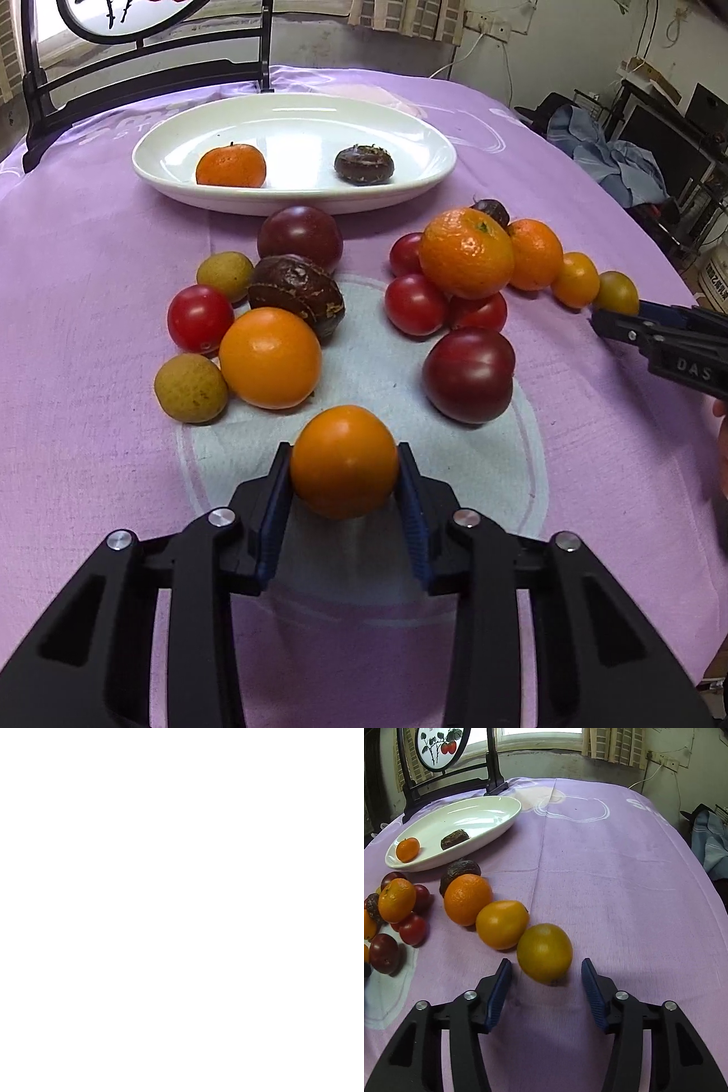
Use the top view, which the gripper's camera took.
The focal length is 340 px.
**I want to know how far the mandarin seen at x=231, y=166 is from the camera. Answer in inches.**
The mandarin seen at x=231, y=166 appears at a camera distance of 6.6 in.

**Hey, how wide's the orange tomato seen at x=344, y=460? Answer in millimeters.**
The span of the orange tomato seen at x=344, y=460 from edge to edge is 34 mm.

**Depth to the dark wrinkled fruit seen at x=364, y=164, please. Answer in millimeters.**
The z-distance from the camera to the dark wrinkled fruit seen at x=364, y=164 is 204 mm.

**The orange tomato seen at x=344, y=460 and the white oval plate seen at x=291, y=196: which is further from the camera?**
When the orange tomato seen at x=344, y=460 and the white oval plate seen at x=291, y=196 are compared by camera distance, the farther is the white oval plate.

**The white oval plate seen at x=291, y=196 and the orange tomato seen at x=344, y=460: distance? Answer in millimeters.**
Measured point to point, the white oval plate seen at x=291, y=196 and the orange tomato seen at x=344, y=460 are 128 mm apart.

